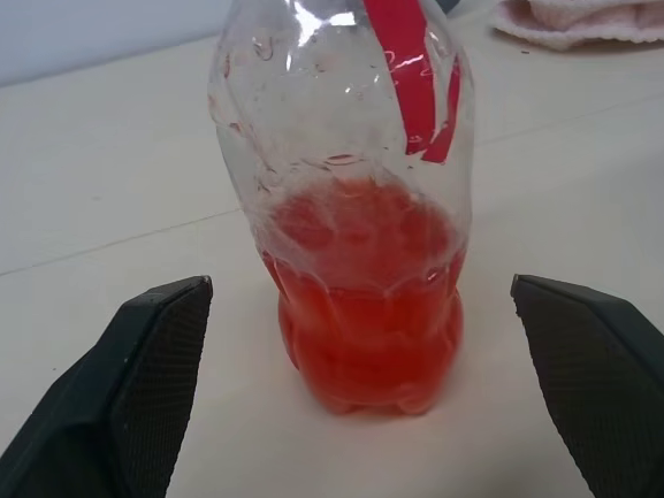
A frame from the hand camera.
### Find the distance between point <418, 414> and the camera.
Its depth is about 14.8 cm.

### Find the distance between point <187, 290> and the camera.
Close to 9.1 cm.

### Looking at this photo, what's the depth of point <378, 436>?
Depth: 14.5 cm.

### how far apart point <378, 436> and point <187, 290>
My estimate is 8.7 cm.

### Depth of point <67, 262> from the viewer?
About 24.6 cm from the camera.

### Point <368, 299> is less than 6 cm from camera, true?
No.

